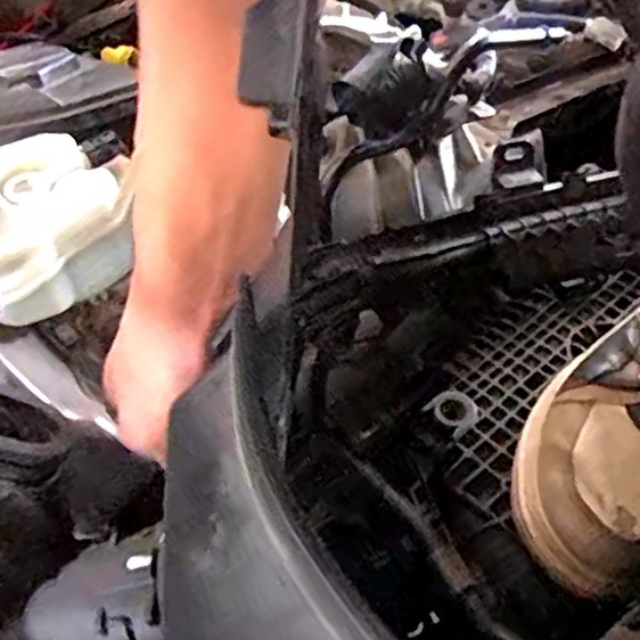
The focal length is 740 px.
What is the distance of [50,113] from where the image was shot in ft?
1.489

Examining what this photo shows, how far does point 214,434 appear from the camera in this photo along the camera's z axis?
13.6cm

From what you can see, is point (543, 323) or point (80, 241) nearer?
point (80, 241)

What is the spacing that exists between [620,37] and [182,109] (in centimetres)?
49.1

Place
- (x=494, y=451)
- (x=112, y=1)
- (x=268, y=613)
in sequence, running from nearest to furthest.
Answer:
(x=268, y=613)
(x=494, y=451)
(x=112, y=1)

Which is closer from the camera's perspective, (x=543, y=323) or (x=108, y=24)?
(x=543, y=323)

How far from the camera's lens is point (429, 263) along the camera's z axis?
0.471m

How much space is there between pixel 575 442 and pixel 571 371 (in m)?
0.056

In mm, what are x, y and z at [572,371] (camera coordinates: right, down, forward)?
(146, 30, 435)

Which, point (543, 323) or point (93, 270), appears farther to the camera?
point (543, 323)

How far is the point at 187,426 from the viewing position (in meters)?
0.136

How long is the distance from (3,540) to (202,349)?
0.671 feet

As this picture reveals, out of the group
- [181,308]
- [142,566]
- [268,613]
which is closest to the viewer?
[268,613]

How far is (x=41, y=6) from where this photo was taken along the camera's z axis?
605mm

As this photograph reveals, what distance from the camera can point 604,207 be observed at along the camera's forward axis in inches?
19.74

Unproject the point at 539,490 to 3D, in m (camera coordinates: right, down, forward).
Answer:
(0.112, 0.087, 0.385)

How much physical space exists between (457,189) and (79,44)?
0.374m

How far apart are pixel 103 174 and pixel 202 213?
12.4 centimetres

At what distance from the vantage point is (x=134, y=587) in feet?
0.607

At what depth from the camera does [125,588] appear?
18.6 centimetres

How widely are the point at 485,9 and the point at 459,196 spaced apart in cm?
32.0

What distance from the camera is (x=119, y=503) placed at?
46.1 centimetres

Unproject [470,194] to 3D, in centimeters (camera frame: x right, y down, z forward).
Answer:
(11.9, -9.9, 58.1)
